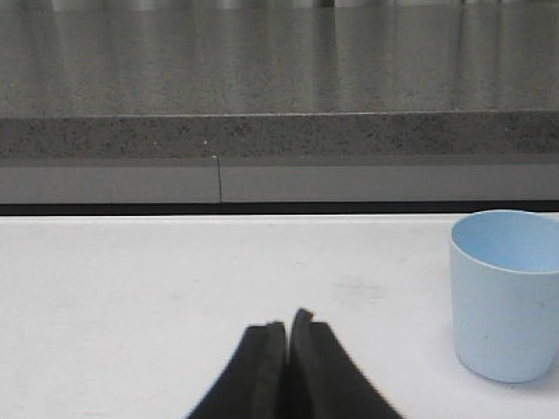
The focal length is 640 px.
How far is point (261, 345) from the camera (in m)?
0.114
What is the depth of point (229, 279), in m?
0.491
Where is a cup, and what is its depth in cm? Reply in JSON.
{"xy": [517, 292], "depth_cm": 34.4}
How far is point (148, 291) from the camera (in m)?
0.480
